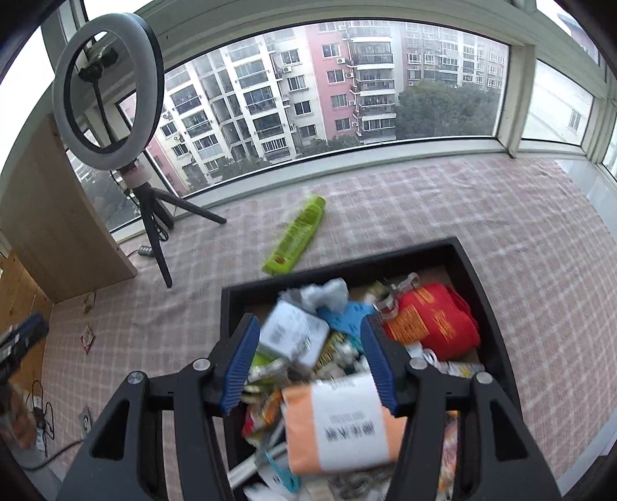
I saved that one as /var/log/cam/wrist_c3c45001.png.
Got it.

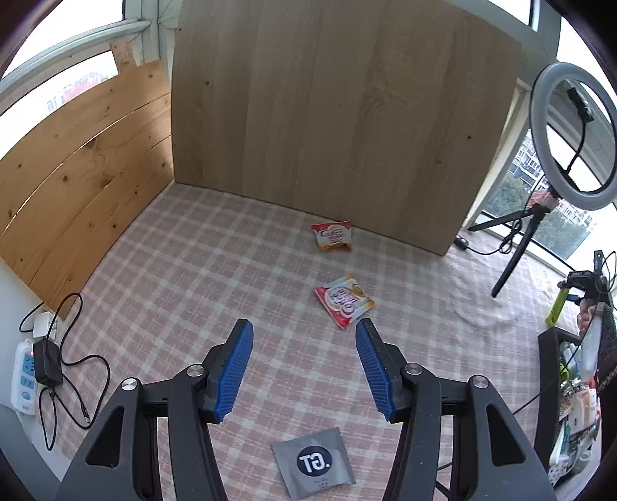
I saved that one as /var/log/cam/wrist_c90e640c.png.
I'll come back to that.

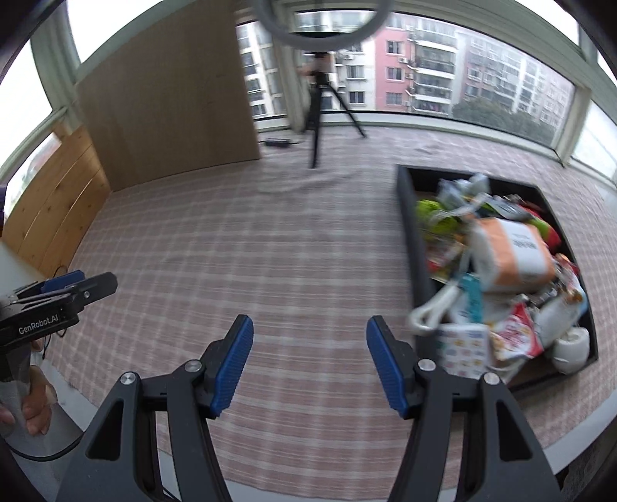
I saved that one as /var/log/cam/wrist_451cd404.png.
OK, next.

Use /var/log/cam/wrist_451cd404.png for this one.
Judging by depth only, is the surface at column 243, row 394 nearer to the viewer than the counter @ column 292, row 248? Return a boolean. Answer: True
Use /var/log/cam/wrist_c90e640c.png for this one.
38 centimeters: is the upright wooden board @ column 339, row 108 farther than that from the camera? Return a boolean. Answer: False
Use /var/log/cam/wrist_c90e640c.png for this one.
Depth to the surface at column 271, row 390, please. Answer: It's 22.1 centimeters away.
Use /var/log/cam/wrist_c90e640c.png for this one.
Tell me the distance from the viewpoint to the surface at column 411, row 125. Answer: 25.7 centimeters or so.
